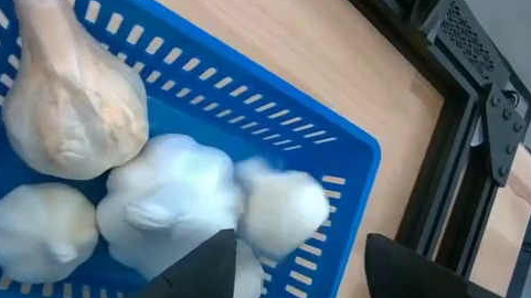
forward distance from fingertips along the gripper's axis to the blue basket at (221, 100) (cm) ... 5.9
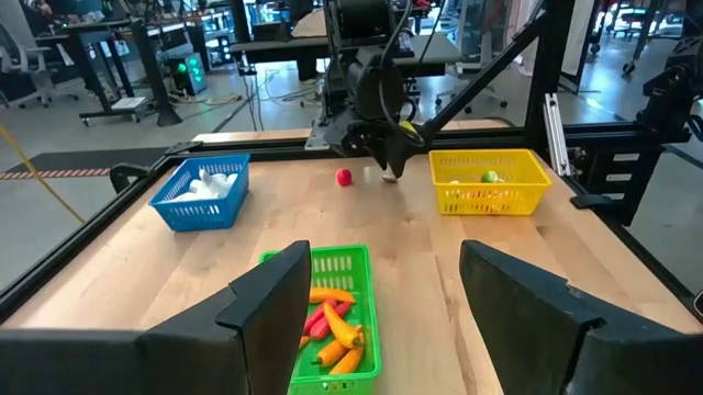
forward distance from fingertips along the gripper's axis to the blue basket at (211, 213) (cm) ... 37.0
